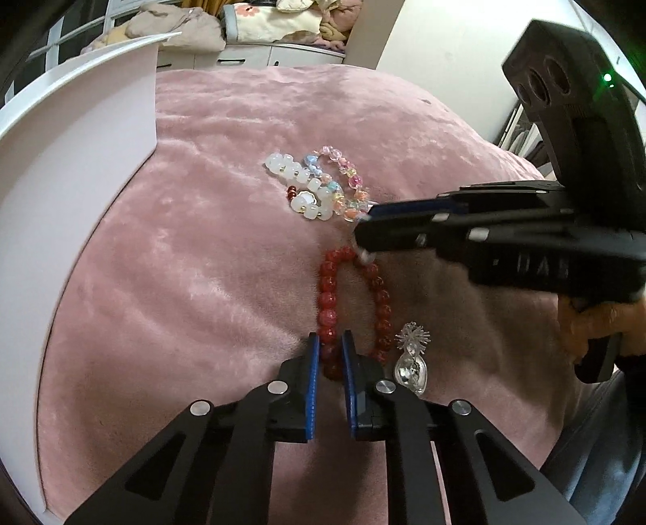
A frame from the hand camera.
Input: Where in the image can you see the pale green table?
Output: This image doesn't seem to have a pale green table in it.
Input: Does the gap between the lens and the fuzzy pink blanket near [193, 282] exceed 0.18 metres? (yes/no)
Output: no
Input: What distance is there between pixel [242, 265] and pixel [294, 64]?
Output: It comes to 1.324 metres.
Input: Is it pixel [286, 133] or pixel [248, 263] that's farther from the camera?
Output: Pixel [286, 133].
